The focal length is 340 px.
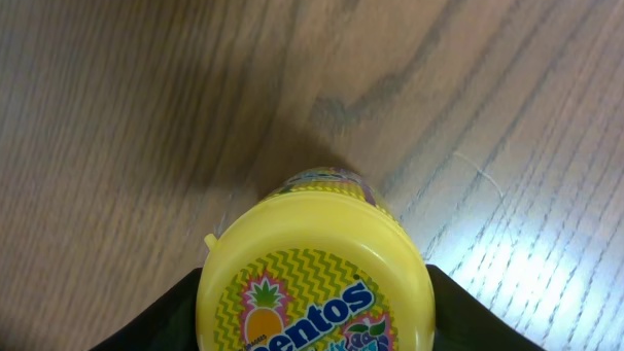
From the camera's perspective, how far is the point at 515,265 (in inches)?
6.07

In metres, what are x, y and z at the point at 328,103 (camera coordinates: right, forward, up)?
(0.008, 0.153, 0.033)

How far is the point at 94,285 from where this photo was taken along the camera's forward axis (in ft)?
0.58

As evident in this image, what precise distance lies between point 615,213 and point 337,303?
0.15 meters

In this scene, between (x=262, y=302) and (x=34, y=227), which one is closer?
(x=262, y=302)

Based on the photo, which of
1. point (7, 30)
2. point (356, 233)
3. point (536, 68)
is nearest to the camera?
point (356, 233)

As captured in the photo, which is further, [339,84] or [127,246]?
[127,246]

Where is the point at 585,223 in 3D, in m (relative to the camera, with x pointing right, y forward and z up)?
(0.122, 0.149, -0.022)

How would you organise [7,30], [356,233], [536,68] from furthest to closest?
[7,30]
[536,68]
[356,233]

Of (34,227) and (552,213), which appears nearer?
(552,213)

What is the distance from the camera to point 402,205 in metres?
0.16

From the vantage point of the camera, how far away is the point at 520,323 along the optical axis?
0.516 ft

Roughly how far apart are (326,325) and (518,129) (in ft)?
0.41

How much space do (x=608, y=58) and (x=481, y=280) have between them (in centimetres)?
11.0

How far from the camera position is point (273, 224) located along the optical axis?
75 millimetres

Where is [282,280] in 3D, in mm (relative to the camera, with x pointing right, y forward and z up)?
(-7, 75, -23)

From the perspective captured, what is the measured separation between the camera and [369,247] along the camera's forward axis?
0.240 ft

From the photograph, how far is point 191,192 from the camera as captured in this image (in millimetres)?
165

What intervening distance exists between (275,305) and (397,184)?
96mm

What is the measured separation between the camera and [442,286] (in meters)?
0.08

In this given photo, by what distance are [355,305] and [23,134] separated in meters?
0.19

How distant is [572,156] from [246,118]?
147 millimetres

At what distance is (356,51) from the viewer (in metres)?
0.15
